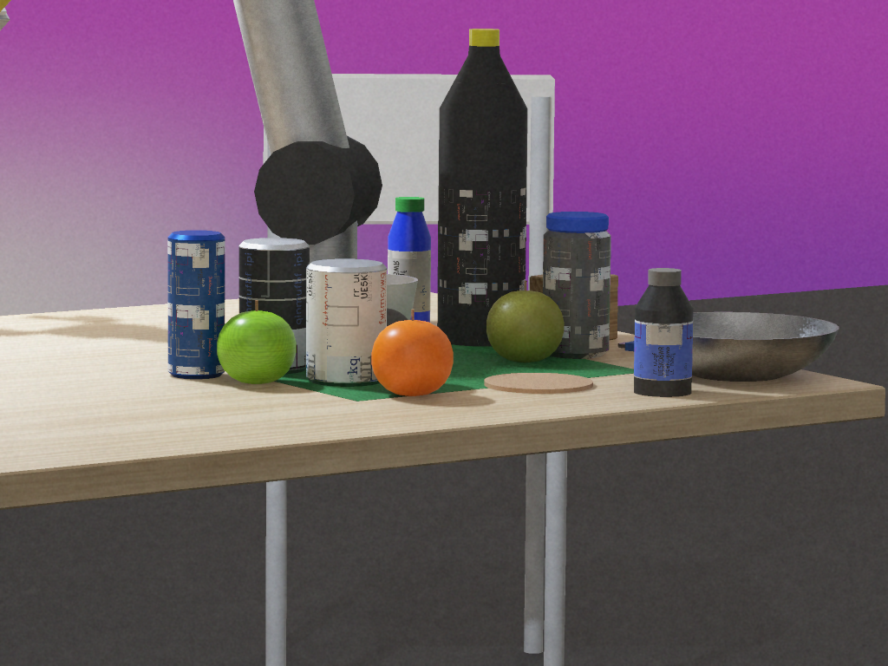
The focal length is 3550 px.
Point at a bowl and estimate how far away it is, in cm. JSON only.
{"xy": [756, 355], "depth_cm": 325.9}
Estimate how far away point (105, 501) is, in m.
6.381
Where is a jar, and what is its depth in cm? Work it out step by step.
Location: (579, 280)
Opposite edges: (577, 212), (577, 358)
Span in the image = 358 - 212 = 146 px
True span ≈ 14.2 cm
Distance = focal length · true span / span in the image = 3550 · 14.2 / 146 = 345.3 cm
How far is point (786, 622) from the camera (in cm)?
545.5
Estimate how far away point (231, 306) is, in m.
3.797
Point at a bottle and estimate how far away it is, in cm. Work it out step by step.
Location: (480, 192)
Opposite edges: (480, 345), (484, 29)
Span in the image = √((484 - 480)² + (345 - 29)²) = 316 px
True span ≈ 31.3 cm
Distance = focal length · true span / span in the image = 3550 · 31.3 / 316 = 351.6 cm
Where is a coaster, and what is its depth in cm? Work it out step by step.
Location: (538, 382)
Opposite edges: (484, 383), (592, 383)
Span in the image = 592 - 484 = 108 px
True span ≈ 10.0 cm
Distance = focal length · true span / span in the image = 3550 · 10.0 / 108 = 328.7 cm
